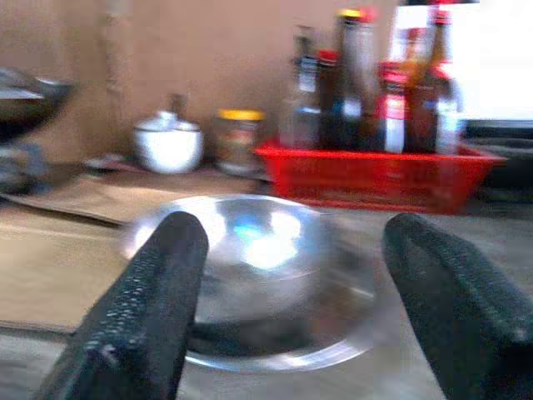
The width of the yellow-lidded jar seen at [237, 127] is 3.0 in.
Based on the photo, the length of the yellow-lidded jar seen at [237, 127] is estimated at 4.6 in.
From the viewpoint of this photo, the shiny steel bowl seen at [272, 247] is 10.1 in away.
